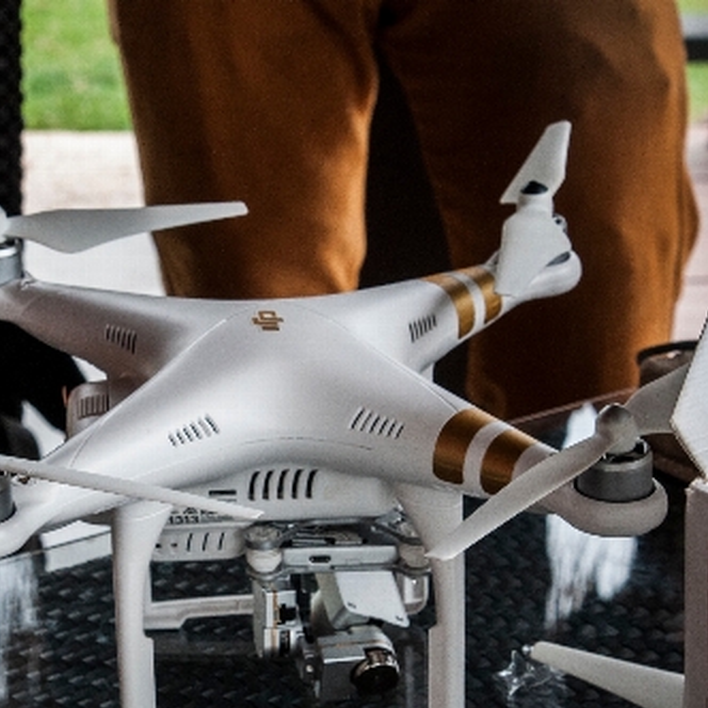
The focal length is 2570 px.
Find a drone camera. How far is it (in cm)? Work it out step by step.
Pixel: (320, 604)
Edge pixels: (314, 523), (350, 698)
Apparent size = √((350 − 314)² + (698 − 523)²) = 179 px
True size ≈ 8.7 cm
Distance from the camera = focal length × true size / apparent size = 2570 × 8.7 / 179 = 124.9 cm
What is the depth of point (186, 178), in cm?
179.4
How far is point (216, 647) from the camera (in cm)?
135.2
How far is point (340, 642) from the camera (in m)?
1.26
